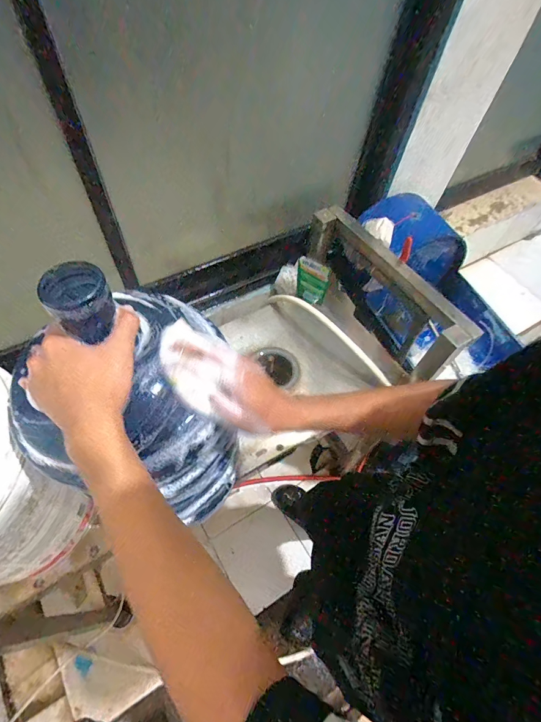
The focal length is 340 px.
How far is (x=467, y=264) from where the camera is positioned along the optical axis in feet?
6.00

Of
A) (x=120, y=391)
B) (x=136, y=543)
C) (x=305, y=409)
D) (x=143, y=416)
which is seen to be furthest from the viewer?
(x=305, y=409)

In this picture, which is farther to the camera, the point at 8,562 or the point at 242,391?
the point at 8,562

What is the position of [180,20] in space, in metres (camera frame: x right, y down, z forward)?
(-0.165, -0.608, 0.659)

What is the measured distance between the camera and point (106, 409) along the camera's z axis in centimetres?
28.1

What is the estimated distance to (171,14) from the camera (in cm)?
66.0

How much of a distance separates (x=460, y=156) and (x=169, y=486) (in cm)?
135.1

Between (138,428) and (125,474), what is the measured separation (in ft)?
0.28

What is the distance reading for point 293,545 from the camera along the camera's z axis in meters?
1.29

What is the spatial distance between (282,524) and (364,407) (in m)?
1.11

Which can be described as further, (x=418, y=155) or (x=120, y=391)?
(x=418, y=155)

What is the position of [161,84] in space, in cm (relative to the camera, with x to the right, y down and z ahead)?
(-24.9, -61.3, 80.7)

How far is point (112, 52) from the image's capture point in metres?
0.77

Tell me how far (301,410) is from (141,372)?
17.6 cm

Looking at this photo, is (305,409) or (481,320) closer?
(305,409)

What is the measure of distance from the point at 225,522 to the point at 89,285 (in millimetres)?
1235

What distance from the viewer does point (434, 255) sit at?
3.121ft

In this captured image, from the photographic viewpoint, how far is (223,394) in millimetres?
350

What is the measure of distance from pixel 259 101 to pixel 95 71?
386 mm

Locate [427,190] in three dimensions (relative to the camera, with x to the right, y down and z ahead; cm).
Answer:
(61.7, -66.7, 146.6)

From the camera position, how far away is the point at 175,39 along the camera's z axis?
69.5cm

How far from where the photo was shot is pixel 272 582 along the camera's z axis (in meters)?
1.22

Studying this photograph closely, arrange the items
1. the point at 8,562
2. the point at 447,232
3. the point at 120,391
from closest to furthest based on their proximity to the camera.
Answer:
the point at 120,391 → the point at 8,562 → the point at 447,232
